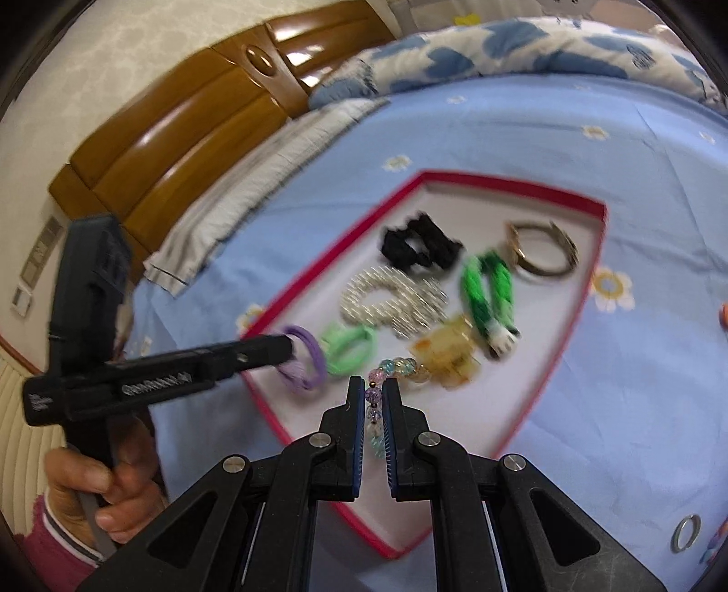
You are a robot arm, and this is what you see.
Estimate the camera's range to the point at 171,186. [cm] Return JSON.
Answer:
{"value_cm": 66.7}
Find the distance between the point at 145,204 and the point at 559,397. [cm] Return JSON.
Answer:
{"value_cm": 103.4}
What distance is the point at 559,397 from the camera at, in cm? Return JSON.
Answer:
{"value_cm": 12.8}
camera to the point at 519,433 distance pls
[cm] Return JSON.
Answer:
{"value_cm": 12.8}
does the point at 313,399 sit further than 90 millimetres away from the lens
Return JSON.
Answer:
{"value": true}
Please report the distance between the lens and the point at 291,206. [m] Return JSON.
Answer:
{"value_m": 0.446}
